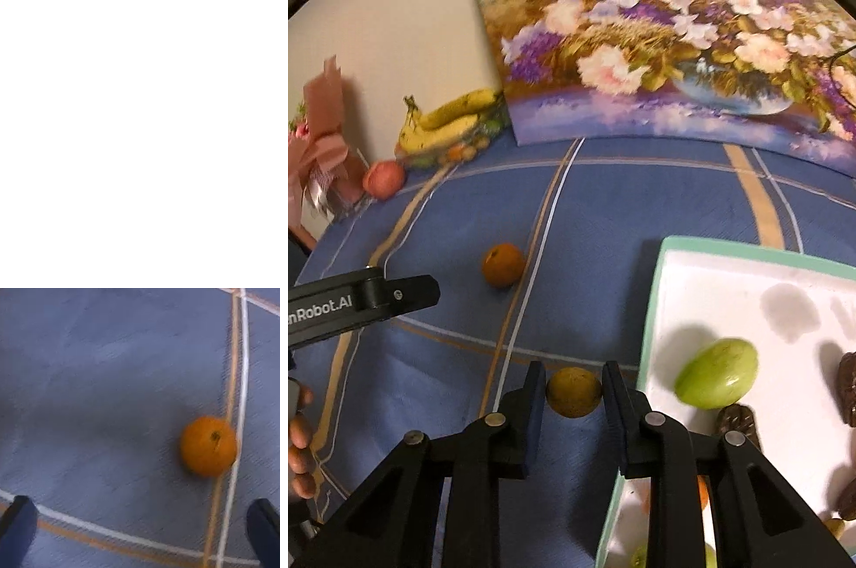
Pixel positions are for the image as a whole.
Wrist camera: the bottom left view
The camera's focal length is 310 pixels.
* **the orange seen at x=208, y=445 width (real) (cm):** 3.5
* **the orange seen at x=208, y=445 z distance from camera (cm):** 17.2
